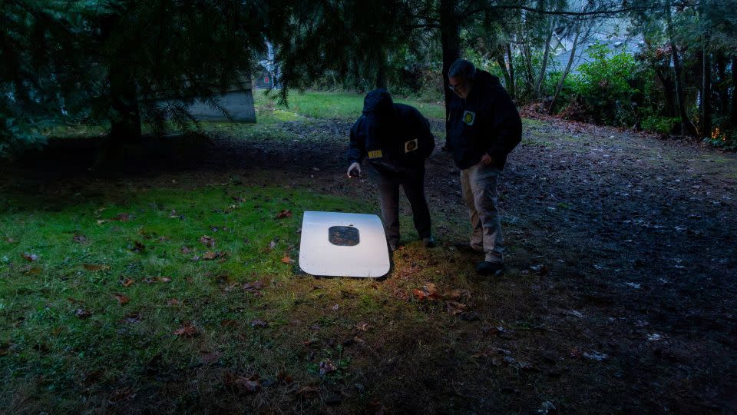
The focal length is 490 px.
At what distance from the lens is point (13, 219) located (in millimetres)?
5328

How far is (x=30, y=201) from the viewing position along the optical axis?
5.91 metres

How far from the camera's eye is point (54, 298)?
12.7 ft

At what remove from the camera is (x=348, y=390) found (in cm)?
303

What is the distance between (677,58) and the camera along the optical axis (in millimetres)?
13148

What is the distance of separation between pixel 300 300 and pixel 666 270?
3771 millimetres

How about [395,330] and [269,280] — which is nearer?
[395,330]

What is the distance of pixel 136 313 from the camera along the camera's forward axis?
379 centimetres

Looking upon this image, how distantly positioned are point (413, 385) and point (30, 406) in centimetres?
221

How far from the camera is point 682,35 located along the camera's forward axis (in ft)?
33.5

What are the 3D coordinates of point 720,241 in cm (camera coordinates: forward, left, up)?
(593, -428, -42)

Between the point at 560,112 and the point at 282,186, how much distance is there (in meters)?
13.1

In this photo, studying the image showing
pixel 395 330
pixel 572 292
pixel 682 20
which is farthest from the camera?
pixel 682 20

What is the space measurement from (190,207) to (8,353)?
326 centimetres

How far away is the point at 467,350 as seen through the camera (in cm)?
350

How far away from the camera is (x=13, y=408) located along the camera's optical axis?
8.87 feet

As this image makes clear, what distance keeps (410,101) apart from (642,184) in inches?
492

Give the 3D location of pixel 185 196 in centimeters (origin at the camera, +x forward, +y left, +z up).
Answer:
(673, 253, 15)

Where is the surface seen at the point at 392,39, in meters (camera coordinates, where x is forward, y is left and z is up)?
(3.84, -0.19, 1.32)

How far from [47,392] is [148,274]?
1624 millimetres

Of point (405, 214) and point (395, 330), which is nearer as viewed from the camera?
point (395, 330)

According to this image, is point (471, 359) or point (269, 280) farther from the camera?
point (269, 280)

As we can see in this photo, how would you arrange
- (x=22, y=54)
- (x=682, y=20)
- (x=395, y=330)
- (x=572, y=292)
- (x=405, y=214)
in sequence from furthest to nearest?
1. (x=682, y=20)
2. (x=405, y=214)
3. (x=572, y=292)
4. (x=395, y=330)
5. (x=22, y=54)
